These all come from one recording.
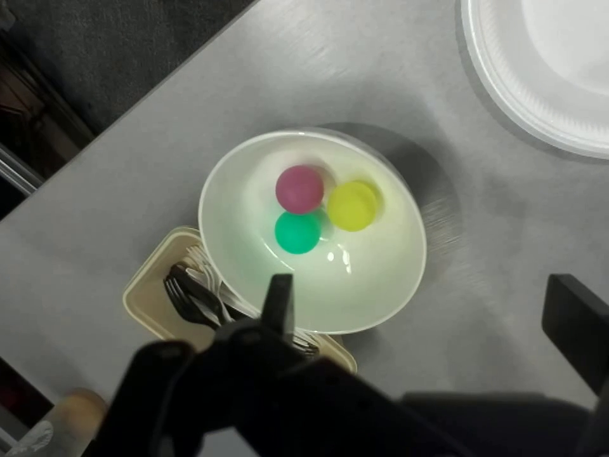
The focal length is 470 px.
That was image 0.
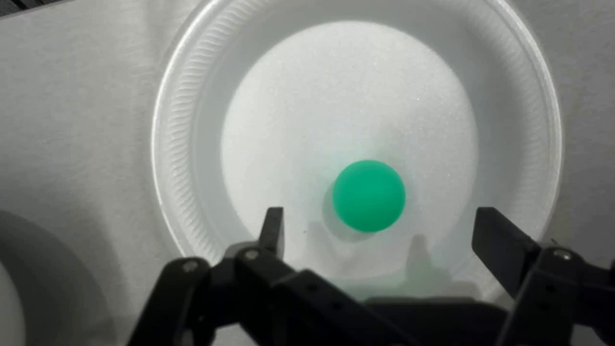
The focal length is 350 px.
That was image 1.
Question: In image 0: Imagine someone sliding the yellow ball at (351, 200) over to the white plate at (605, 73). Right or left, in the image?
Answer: Right

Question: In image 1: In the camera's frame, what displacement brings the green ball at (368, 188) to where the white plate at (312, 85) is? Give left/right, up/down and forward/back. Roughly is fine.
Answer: Left by 3 centimeters, up by 6 centimeters, forward by 3 centimeters

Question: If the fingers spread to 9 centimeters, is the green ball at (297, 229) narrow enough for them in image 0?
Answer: Yes

